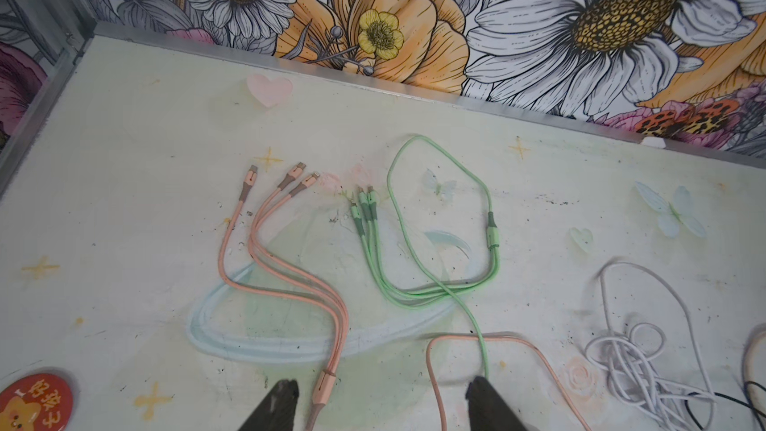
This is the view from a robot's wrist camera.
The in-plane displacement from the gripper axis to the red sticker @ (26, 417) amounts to 23.6 cm left and 11.0 cm down.
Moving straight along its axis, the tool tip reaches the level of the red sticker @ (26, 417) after 6.7 cm.
